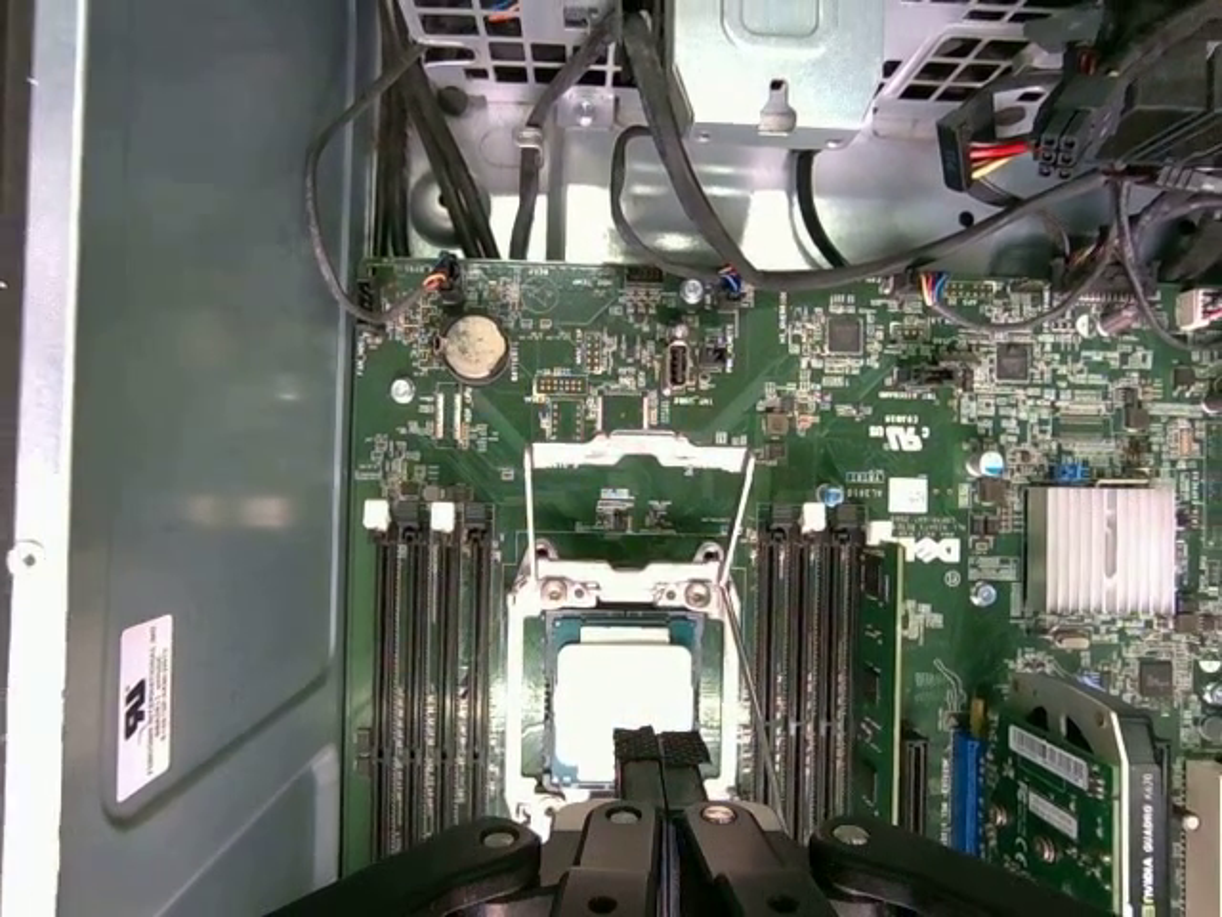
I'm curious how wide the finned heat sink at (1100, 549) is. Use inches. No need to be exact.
Approximately 2 inches.

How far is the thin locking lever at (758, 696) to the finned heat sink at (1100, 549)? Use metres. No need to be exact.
Roughly 0.12 metres.

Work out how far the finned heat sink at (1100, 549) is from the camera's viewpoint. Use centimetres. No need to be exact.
The finned heat sink at (1100, 549) sits about 24 centimetres away.

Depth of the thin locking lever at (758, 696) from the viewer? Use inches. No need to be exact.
10 inches.

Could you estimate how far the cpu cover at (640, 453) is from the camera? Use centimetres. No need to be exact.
Close to 24 centimetres.

